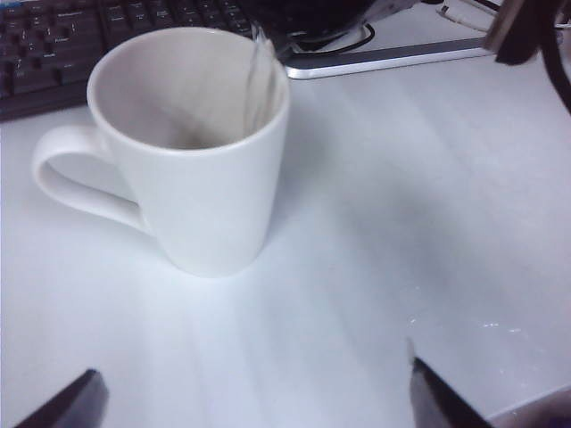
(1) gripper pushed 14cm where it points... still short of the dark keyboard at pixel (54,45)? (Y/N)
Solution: Y
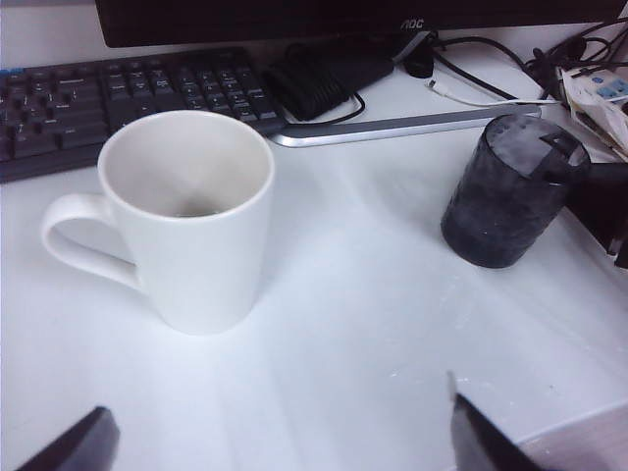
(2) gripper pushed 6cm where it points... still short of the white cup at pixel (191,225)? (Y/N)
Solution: Y
